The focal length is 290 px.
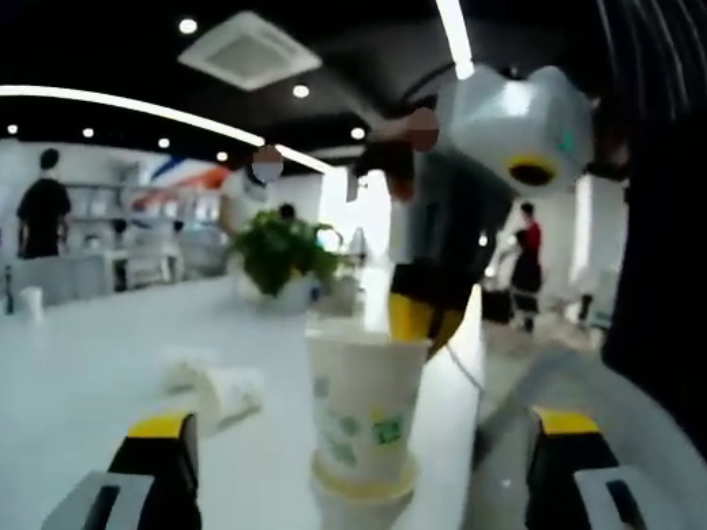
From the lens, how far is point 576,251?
13.029 ft

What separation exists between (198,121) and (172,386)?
13.407 feet

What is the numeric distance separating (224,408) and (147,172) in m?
5.40

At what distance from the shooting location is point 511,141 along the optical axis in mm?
111

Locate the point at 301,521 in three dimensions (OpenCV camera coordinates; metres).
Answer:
(-0.046, 0.220, 0.175)

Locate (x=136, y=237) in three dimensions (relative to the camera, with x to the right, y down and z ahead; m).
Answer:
(-2.384, -0.363, 2.543)

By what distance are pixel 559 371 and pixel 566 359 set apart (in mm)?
17

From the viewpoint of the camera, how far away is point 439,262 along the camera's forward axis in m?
0.16

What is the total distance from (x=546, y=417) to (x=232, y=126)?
17.464 feet

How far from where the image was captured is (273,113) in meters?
3.98

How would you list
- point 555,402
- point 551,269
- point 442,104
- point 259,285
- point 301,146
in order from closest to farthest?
point 442,104 < point 555,402 < point 259,285 < point 551,269 < point 301,146

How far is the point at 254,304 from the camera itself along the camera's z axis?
914 mm

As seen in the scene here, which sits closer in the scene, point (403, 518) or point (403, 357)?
point (403, 357)

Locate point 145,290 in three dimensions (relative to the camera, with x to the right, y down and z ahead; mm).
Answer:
(-845, 84, 953)

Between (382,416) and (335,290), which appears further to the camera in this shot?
(335,290)

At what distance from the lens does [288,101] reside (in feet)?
11.83

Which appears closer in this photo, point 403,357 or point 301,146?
point 403,357

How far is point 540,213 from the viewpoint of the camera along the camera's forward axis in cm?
457.0

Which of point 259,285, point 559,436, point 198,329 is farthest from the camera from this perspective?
point 259,285

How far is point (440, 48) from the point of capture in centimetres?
217.6

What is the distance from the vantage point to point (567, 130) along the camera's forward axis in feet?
0.34

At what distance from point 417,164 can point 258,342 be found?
0.55 metres

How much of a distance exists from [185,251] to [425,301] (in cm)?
325.4
